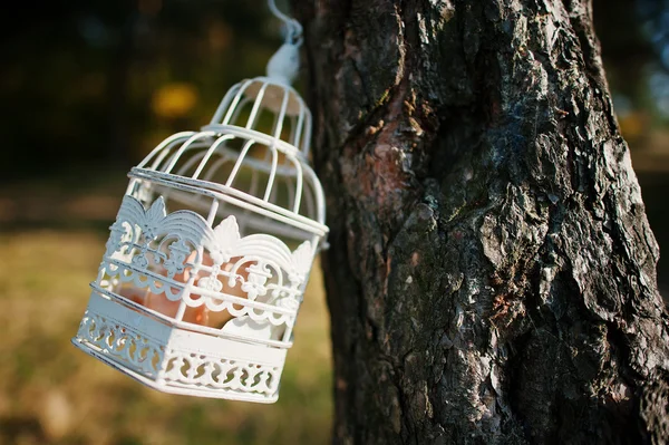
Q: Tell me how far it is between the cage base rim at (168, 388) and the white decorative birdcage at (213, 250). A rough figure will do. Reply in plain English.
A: Best guess: 9 centimeters.
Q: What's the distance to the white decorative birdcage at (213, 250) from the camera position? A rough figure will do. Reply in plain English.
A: The depth is 56 centimeters.
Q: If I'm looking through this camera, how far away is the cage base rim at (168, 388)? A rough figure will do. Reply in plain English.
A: 56 centimeters from the camera.
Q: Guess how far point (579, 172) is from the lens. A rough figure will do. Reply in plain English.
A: 58 centimeters from the camera.
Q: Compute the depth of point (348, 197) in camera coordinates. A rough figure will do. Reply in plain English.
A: I'd say 65 centimeters.
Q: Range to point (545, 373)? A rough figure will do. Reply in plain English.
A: Depth: 57 centimeters.
